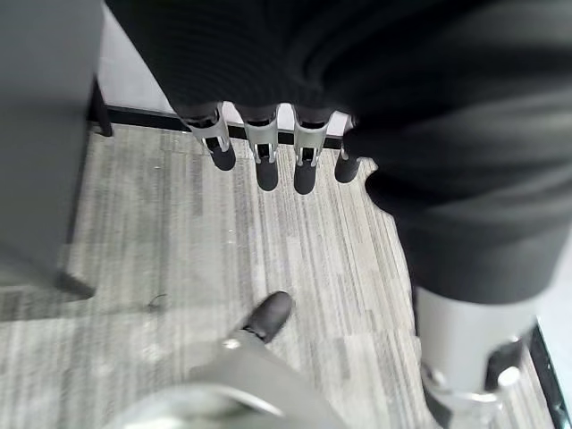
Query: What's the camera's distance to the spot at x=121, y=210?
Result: It's about 617 mm away.
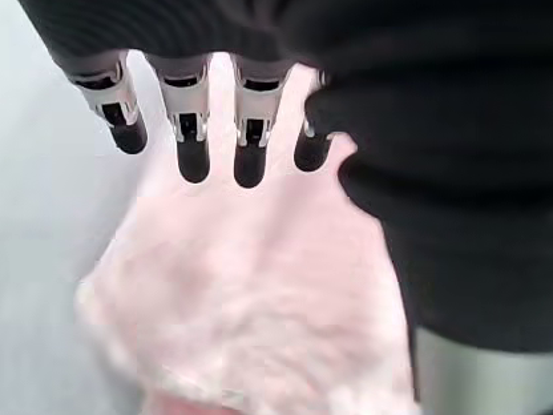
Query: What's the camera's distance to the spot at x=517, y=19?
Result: It's about 49 mm away.
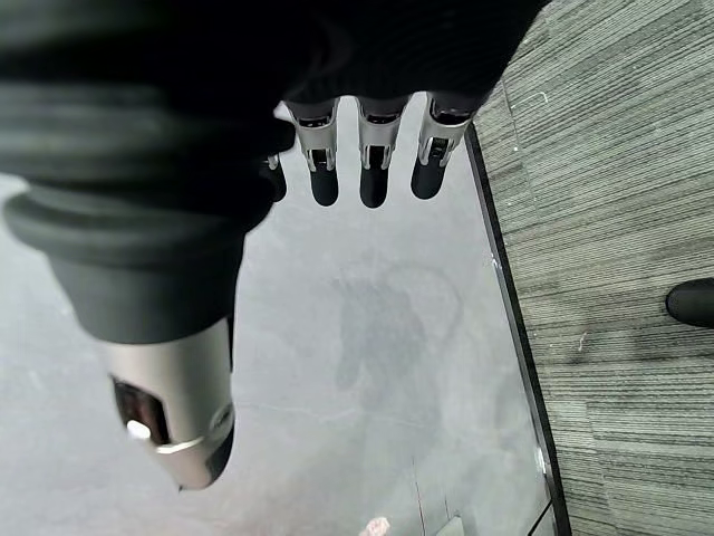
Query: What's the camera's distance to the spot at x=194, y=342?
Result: It's about 68 mm away.
